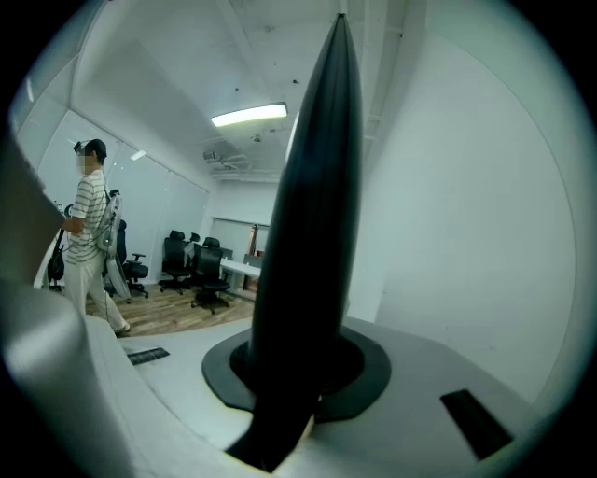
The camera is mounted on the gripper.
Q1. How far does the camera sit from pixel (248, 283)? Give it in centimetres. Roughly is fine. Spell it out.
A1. three hundred forty-two centimetres

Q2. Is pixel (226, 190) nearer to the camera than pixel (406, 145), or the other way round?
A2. pixel (406, 145)

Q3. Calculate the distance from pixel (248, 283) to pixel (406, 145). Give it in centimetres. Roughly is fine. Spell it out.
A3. three hundred eighty-nine centimetres

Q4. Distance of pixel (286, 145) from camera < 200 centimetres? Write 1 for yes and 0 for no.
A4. 0

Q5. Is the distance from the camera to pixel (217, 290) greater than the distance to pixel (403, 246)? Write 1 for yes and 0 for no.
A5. 1

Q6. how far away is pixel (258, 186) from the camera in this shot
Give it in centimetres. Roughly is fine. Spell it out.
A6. three hundred forty centimetres

